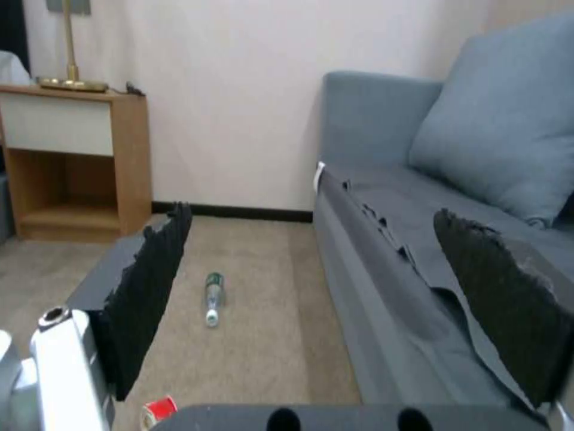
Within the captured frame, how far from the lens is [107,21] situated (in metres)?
1.295

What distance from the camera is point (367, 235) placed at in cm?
62.1

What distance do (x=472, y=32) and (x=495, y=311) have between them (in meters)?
1.688

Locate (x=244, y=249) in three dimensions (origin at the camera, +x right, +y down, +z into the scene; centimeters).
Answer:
(-18.3, 10.9, 125.3)

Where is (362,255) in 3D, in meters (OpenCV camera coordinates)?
(0.161, 0.064, 0.630)

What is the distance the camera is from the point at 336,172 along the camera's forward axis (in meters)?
1.009

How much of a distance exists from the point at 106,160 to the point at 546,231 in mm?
1627

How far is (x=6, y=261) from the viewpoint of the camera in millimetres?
1004

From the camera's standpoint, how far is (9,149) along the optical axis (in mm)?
1066

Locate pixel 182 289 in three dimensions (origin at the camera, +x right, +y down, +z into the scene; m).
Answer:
(-0.352, 0.185, 0.978)

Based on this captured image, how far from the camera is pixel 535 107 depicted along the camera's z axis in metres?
0.767

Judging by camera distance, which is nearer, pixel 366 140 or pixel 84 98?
pixel 84 98

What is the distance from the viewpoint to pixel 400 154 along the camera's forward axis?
51.36 inches

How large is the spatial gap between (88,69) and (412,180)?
4.747 feet

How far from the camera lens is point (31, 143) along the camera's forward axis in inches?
41.84

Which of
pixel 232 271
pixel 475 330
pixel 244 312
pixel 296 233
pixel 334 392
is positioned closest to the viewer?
pixel 475 330

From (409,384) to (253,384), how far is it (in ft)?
1.361

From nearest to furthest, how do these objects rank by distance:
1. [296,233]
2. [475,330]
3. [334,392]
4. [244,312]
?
[475,330] < [334,392] < [244,312] < [296,233]

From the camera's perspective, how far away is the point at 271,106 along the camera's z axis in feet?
4.667

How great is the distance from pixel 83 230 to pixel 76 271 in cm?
20.8

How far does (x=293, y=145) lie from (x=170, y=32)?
68.6cm

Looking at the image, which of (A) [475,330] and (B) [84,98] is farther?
(B) [84,98]

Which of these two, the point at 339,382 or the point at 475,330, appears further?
the point at 339,382
